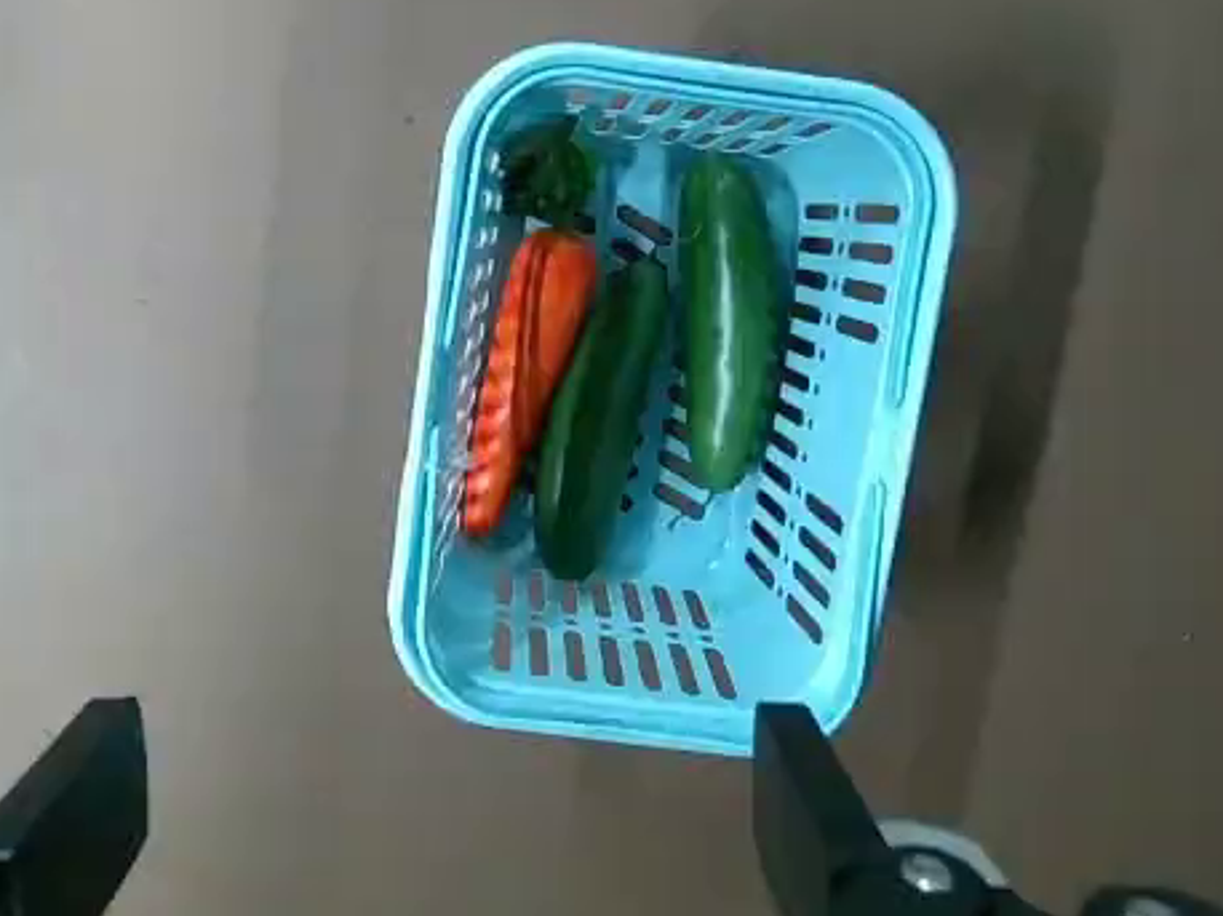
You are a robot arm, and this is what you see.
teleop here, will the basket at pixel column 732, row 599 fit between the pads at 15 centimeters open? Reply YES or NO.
NO
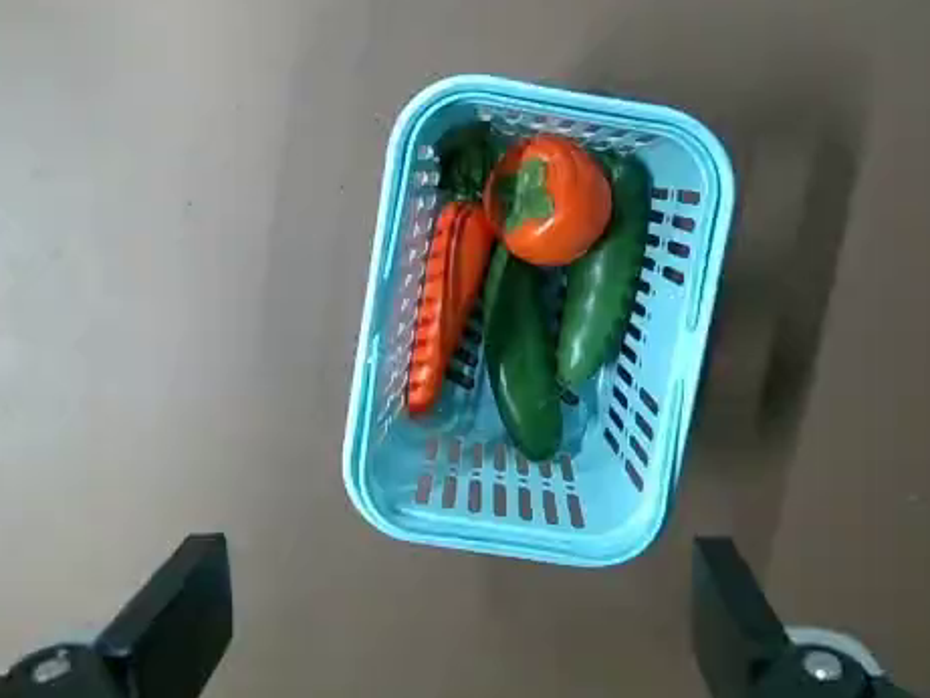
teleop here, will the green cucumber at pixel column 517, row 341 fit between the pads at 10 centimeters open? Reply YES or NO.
YES
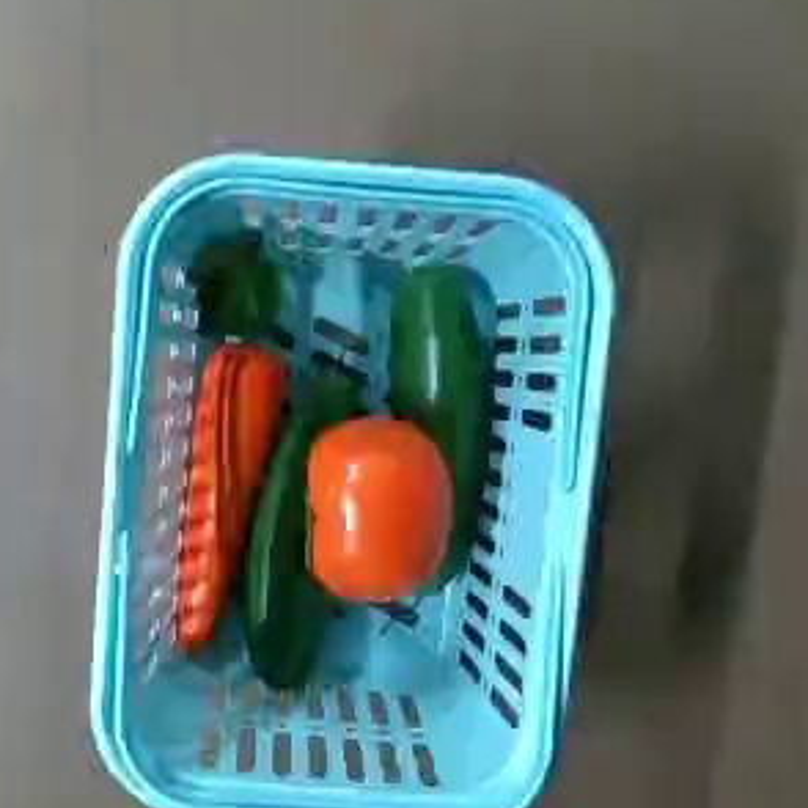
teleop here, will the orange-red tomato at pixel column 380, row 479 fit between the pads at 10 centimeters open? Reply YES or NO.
YES
